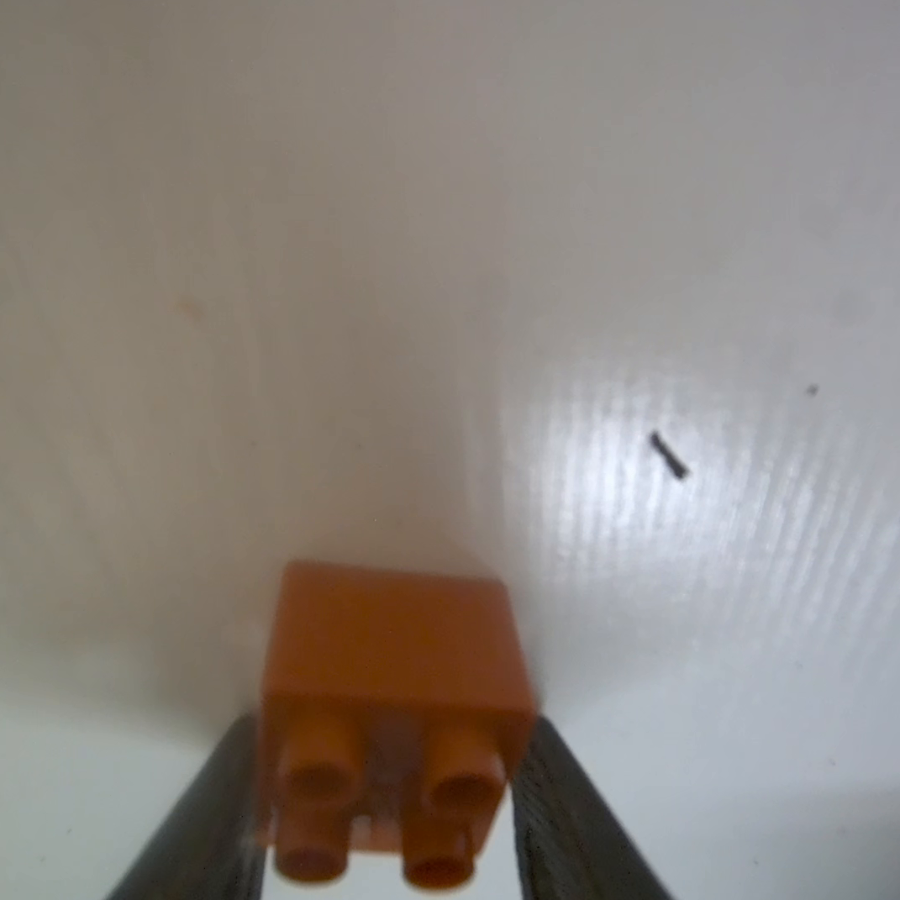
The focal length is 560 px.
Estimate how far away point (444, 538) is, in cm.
7.2
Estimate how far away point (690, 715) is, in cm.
9.0
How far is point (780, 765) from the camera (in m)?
0.097
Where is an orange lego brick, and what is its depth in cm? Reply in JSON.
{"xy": [398, 700], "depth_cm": 6.5}
